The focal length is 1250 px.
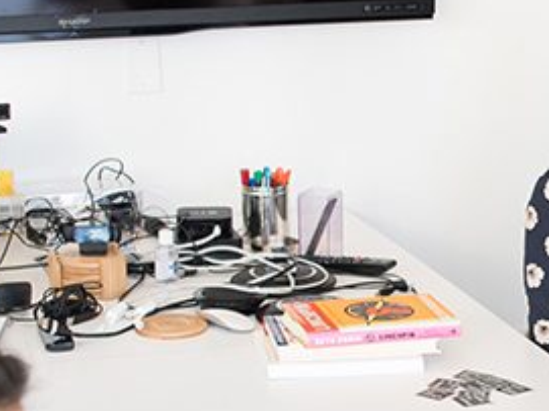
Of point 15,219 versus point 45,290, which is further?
point 15,219

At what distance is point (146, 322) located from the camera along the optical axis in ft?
6.10

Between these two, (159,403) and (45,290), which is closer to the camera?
(159,403)

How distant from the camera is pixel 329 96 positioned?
3.06 meters

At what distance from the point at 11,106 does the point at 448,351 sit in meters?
1.53

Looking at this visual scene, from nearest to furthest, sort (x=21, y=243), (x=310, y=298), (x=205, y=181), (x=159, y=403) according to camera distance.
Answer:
(x=159, y=403) < (x=310, y=298) < (x=21, y=243) < (x=205, y=181)

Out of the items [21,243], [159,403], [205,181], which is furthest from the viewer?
[205,181]

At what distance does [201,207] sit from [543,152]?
933 mm

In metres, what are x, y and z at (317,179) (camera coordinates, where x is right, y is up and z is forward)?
(0.10, 0.06, 3.10)

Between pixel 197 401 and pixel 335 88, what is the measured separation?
65.0 inches

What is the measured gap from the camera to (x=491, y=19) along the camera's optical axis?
121 inches

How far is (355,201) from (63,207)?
761mm

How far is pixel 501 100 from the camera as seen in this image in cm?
313

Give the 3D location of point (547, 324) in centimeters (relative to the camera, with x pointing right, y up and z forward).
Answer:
(42, -18, 197)

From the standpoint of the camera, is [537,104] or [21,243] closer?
[21,243]

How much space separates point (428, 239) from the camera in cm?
321

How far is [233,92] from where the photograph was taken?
302 cm

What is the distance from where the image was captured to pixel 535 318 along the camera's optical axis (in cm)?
200

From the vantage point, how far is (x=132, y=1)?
9.24ft

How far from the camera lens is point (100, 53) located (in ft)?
9.65

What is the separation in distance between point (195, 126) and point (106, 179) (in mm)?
251

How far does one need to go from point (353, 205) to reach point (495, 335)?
135 centimetres

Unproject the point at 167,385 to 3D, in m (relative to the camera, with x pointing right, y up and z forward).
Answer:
(-0.14, -0.23, 1.57)
